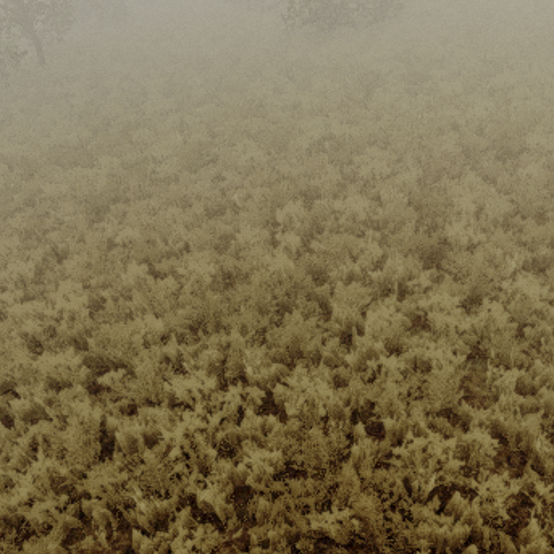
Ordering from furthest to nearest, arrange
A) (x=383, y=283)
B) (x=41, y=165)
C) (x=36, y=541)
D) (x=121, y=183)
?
1. (x=41, y=165)
2. (x=121, y=183)
3. (x=383, y=283)
4. (x=36, y=541)

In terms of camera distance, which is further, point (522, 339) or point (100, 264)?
point (100, 264)

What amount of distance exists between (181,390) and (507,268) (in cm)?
432

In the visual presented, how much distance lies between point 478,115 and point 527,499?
29.5 feet

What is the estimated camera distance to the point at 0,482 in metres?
5.30

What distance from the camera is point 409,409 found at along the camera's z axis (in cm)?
542

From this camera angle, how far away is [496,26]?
18.8 m

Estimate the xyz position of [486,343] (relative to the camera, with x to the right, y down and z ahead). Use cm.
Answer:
(241, 78, 587)

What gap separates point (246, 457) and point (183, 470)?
70 cm

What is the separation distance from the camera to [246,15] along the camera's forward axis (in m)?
30.1

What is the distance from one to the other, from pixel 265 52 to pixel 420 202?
48.1 ft

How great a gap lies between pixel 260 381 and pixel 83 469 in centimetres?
212

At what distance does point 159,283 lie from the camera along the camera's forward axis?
7356mm

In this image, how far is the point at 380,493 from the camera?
4557mm

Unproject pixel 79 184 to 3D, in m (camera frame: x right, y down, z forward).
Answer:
(-4.34, -1.97, 11.66)

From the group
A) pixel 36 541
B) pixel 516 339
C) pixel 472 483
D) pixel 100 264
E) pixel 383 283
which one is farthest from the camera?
pixel 100 264

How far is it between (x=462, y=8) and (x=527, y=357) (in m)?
20.3

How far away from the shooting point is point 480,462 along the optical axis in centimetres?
486

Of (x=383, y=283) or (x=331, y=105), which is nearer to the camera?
(x=383, y=283)

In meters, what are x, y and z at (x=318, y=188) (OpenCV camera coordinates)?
(0.82, -1.67, 10.25)

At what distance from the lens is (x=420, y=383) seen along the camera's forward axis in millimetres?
5467

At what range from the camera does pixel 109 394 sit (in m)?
6.17

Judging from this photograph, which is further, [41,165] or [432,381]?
[41,165]
